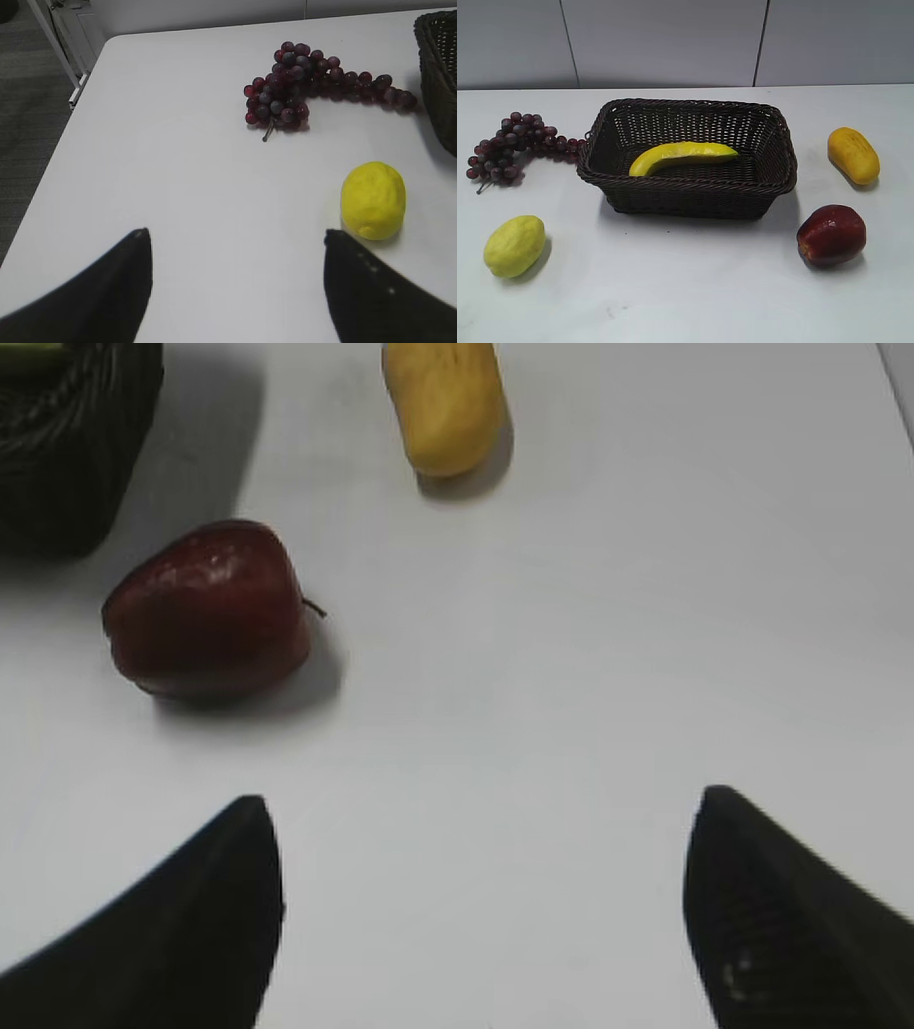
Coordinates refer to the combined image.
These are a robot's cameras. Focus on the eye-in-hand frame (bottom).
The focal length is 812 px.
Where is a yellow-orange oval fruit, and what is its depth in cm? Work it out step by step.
Position in the image: (443, 393)
Edges: (396, 411), (505, 398)
Apparent size = √((505 − 396)² + (411 − 398)²) = 110 px
Real size ≈ 5.5 cm
Depth = focal length × real size / apparent size = 812 × 5.5 / 110 = 40.6 cm
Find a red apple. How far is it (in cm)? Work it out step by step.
Position in the image: (210, 609)
Edges: (121, 673), (294, 575)
Apparent size = √((294 − 121)² + (673 − 575)²) = 199 px
Real size ≈ 7.8 cm
Depth = focal length × real size / apparent size = 812 × 7.8 / 199 = 31.8 cm
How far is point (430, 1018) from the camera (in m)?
0.293
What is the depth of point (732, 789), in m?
0.344
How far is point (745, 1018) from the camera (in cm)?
10.2
